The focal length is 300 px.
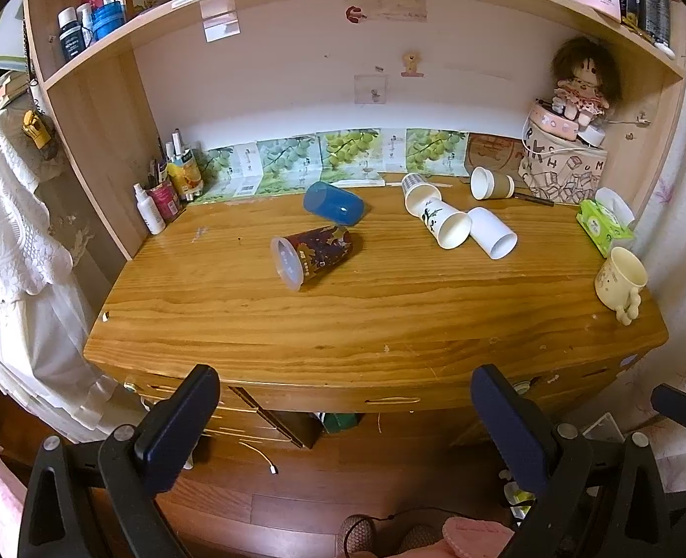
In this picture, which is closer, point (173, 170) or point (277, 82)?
point (277, 82)

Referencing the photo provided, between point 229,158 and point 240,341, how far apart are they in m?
0.515

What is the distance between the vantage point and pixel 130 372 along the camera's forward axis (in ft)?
1.343

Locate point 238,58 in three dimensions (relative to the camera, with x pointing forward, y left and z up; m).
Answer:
(0.511, 0.231, 0.487)

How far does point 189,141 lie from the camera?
0.661m

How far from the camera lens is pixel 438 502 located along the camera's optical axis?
0.781 meters

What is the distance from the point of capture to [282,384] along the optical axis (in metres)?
0.375

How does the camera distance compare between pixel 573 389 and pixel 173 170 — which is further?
pixel 173 170

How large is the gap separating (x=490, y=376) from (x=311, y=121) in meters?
0.687

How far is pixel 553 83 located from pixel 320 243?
0.692 m

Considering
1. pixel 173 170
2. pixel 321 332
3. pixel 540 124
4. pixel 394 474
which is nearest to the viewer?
pixel 321 332

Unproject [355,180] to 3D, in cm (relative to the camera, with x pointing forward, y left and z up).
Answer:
(68.1, -2.8, 23.0)

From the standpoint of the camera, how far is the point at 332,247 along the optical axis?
0.460 meters

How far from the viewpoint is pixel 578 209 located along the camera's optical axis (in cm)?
58.0

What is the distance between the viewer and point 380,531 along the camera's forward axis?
2.413 feet

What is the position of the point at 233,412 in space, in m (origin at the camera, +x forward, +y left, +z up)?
(0.555, 0.226, -0.276)

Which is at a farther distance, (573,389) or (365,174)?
(365,174)

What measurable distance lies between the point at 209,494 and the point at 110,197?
1019mm

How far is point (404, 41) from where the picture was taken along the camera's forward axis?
48.3 cm

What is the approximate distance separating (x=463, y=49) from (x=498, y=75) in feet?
0.347

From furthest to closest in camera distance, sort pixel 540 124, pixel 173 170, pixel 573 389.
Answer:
1. pixel 173 170
2. pixel 540 124
3. pixel 573 389

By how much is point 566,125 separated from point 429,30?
0.362 m

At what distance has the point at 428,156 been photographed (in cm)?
69.1
